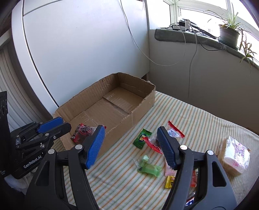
The white panel @ [81, 48] and the green packet @ [141, 139]: which is further from the camera? The white panel.
In this image, which is closer: the red-edged bag @ [174, 134] or the light green candy @ [149, 168]? The light green candy.
Need the farther of point [144, 122] and point [90, 91] from the camera. Point [90, 91].
Now determine: point [131, 98] or the open cardboard box @ [142, 103], which is farther from the camera? Point [131, 98].
Give me the depth of point [179, 69]. About 0.534 m.
Which is farther out, point [190, 70] or the dark snack @ [83, 131]? Point [190, 70].
